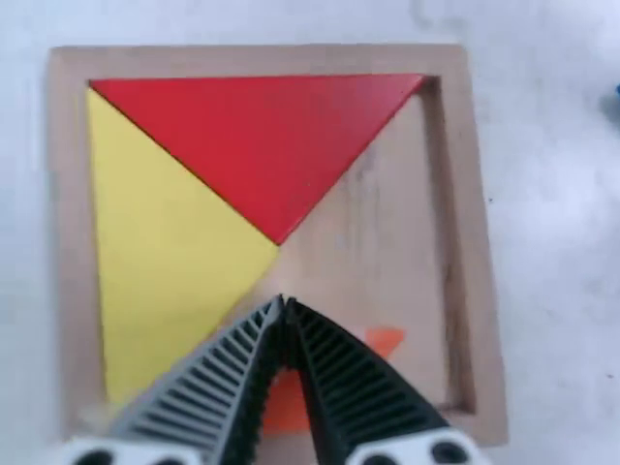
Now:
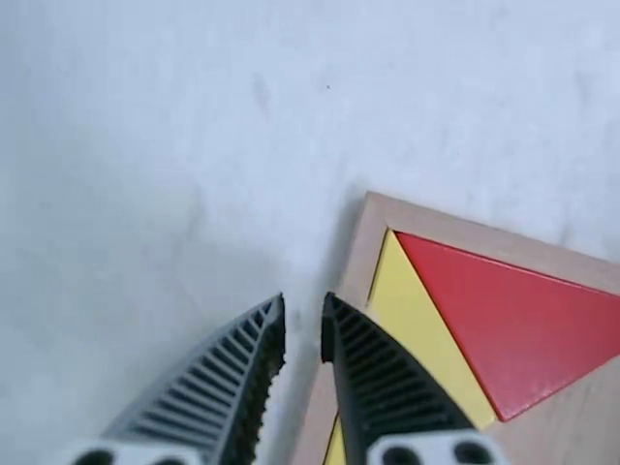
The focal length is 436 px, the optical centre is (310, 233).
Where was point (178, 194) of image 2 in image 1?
out of view
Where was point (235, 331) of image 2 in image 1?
on the gripper
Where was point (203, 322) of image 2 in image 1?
out of view
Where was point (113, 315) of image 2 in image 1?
out of view
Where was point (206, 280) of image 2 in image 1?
out of view
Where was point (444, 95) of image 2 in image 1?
out of view
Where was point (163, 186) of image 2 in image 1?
out of view
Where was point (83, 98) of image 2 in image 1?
out of view
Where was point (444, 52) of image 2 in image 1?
out of view
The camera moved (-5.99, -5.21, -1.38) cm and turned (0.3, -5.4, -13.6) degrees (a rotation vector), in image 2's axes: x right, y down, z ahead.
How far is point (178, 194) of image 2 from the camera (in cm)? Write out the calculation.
Same point in image 1: out of view, so can't triangulate
Depth by eye ≈ 14.6 cm
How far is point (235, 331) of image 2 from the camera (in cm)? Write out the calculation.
Same point in image 1: it moves with the camera, so can't triangulate
Depth by eye ≈ 10.9 cm
